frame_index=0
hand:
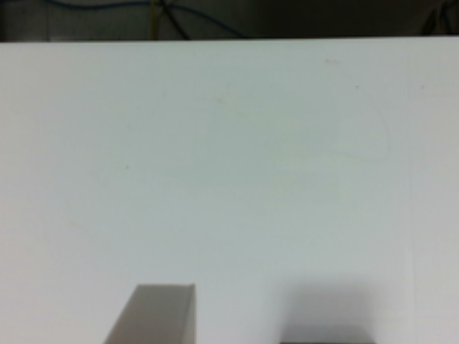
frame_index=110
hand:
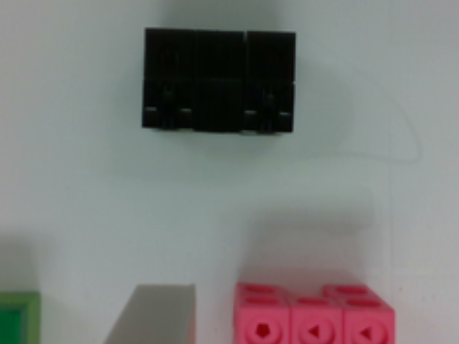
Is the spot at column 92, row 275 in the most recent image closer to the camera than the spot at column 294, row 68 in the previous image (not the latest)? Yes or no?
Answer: yes
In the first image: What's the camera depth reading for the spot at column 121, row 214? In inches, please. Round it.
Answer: 14
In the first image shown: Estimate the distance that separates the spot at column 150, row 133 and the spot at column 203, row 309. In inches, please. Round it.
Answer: 4
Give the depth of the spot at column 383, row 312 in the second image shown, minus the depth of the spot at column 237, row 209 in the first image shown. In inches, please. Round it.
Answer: -5
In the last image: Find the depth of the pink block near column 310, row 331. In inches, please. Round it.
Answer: 9
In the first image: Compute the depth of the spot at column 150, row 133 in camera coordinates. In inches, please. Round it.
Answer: 14
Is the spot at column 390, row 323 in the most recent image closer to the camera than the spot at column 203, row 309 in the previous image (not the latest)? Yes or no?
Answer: yes
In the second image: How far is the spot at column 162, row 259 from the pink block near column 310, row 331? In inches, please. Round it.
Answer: 3
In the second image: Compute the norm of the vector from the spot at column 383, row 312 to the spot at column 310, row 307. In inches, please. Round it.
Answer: 1
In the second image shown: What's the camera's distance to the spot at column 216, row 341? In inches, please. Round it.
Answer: 10
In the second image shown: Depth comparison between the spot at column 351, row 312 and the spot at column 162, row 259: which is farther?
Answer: spot at column 162, row 259
